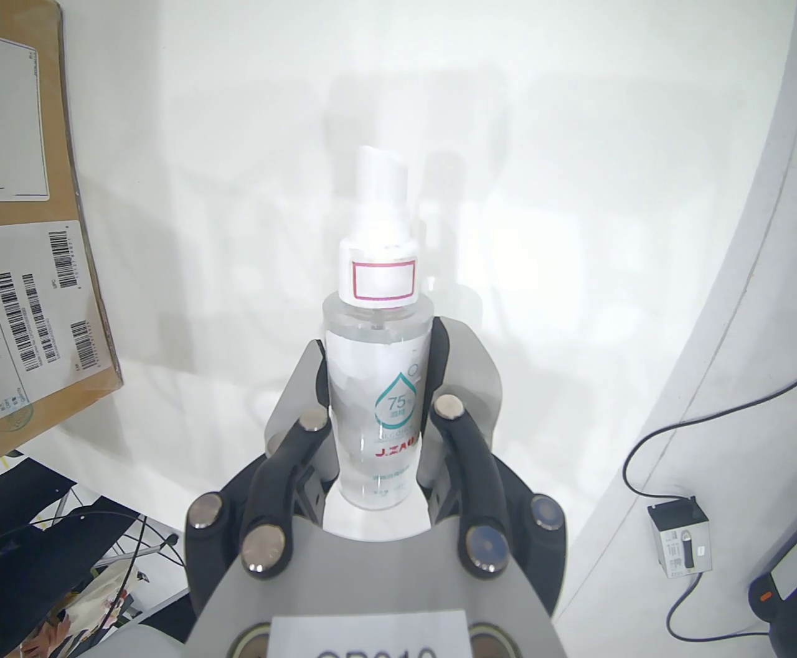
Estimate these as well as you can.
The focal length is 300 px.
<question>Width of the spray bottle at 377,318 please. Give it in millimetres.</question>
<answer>approx. 34 millimetres</answer>
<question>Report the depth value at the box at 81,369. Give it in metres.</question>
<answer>approx. 0.181 metres</answer>
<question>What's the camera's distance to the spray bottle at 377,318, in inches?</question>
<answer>approx. 3.6 inches</answer>
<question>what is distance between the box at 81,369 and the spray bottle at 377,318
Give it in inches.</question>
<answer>approx. 8.6 inches</answer>
